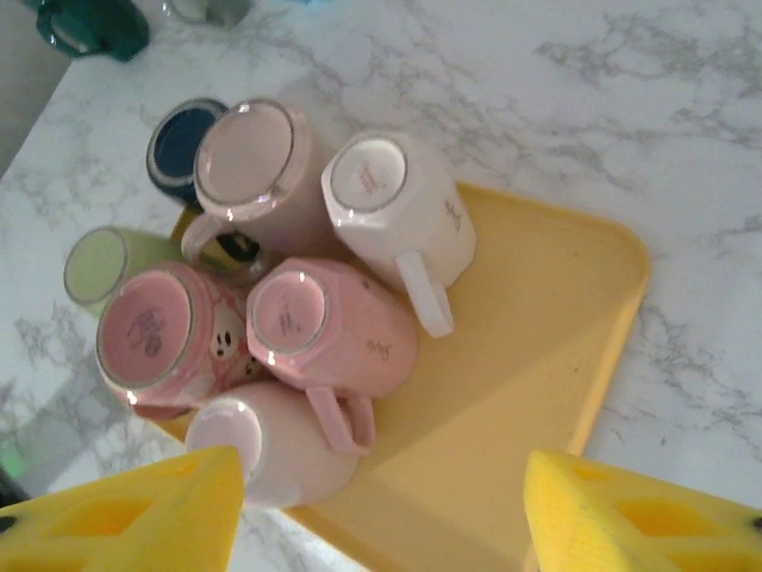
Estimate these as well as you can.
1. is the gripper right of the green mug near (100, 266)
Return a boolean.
True
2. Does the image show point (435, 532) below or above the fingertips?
Below
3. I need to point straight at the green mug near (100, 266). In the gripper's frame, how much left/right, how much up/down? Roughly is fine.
20 centimeters left / 5 centimeters down
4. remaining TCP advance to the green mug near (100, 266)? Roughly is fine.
Around 22 centimeters
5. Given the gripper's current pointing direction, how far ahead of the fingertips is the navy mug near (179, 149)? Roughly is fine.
Around 29 centimeters
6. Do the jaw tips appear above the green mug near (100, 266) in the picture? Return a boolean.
False
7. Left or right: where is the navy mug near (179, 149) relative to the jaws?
Left
